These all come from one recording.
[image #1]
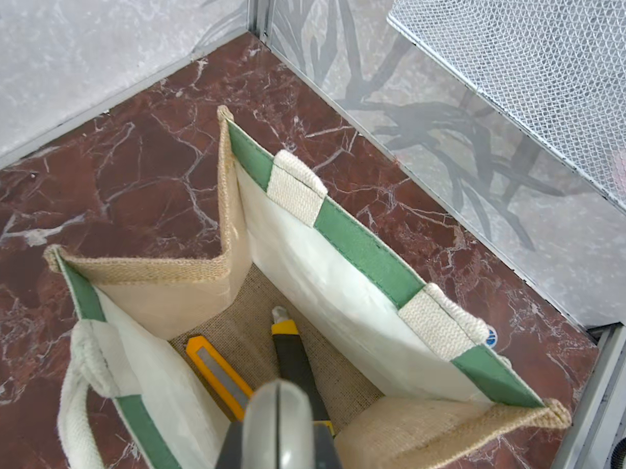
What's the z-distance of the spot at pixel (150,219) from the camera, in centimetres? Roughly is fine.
Roughly 42 centimeters.
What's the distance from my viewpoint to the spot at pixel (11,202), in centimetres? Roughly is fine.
Roughly 39 centimeters.
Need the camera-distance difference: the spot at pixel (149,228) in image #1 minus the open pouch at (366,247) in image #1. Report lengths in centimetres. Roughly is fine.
Roughly 21 centimeters.
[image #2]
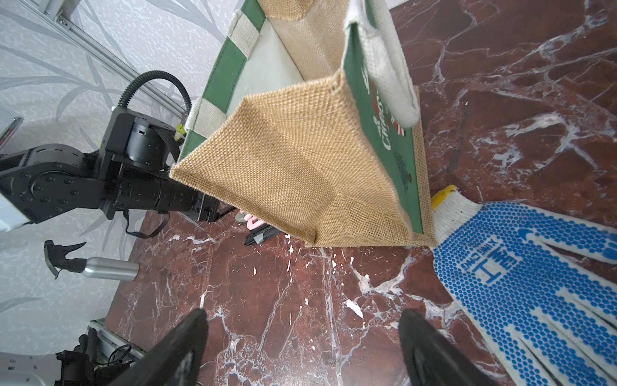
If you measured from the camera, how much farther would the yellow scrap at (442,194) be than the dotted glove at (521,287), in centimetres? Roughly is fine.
Roughly 7 centimeters.
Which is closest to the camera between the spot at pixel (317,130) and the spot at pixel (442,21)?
The spot at pixel (317,130).
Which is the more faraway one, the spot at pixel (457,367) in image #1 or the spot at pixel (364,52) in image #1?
The spot at pixel (364,52) in image #1.
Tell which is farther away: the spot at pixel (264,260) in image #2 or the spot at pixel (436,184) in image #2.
The spot at pixel (264,260) in image #2.
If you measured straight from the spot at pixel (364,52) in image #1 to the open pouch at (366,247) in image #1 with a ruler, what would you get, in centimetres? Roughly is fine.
Roughly 43 centimeters.
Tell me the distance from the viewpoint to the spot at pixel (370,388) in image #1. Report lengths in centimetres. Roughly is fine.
Roughly 39 centimeters.
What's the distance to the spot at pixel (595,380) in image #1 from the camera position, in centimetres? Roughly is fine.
Roughly 47 centimeters.
